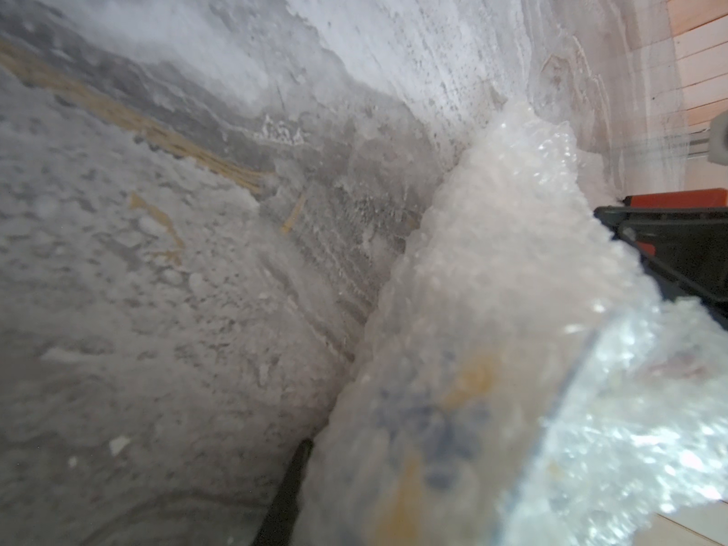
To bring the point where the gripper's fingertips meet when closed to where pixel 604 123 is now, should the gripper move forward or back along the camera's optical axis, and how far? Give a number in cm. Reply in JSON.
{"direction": "forward", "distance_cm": 15.9}

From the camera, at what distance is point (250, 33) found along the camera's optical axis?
0.076 metres

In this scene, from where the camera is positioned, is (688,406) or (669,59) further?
(669,59)

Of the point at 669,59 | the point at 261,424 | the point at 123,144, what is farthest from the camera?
the point at 669,59

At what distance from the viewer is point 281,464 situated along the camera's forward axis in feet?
0.292

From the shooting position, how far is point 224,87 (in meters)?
0.073

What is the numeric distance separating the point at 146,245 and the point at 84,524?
2.20 inches

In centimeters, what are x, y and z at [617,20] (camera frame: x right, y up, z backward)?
(20.1, 18.8, -25.4)

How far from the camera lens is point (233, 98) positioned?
0.244 feet

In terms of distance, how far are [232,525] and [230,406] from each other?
0.104 ft

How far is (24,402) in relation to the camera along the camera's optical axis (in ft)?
0.176

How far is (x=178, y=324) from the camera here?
0.069 meters

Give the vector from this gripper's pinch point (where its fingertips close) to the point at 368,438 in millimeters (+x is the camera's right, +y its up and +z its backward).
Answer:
(4, 16, 23)

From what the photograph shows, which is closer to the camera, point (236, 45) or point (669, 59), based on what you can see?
point (236, 45)

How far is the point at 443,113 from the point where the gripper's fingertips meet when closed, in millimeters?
121

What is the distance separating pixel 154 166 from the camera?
0.065m

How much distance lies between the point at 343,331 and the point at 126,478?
63 millimetres

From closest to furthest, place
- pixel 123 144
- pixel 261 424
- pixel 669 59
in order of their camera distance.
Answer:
1. pixel 123 144
2. pixel 261 424
3. pixel 669 59

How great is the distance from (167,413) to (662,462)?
11.6 centimetres

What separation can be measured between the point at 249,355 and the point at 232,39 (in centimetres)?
7.4

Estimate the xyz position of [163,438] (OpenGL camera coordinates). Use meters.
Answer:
(-0.047, -0.036, -0.069)

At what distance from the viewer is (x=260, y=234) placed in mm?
81

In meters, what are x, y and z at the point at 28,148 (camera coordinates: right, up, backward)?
(-0.060, 0.021, -0.053)

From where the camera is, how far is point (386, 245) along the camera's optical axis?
0.110 m

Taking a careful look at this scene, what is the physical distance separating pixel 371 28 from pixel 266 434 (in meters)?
0.121

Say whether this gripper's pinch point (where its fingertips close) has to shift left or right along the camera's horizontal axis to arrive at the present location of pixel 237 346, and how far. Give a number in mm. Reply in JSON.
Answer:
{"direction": "left", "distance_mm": 30}
